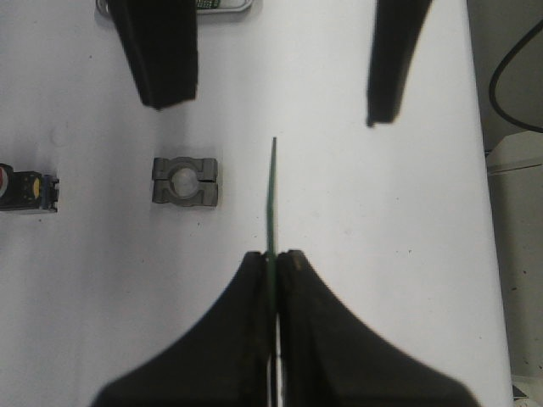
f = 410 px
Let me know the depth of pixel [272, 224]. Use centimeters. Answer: Roughly 33.6 centimeters.
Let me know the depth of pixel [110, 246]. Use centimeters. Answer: Roughly 34.3 centimeters.
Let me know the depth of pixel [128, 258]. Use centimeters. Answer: Roughly 34.0 centimeters.
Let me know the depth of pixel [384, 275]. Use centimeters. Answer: Roughly 31.9 centimeters.
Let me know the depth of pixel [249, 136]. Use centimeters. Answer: Roughly 35.0 centimeters.
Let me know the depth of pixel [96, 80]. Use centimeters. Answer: Roughly 37.3 centimeters.
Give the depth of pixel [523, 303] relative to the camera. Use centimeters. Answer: Approximately 68.2 centimeters.
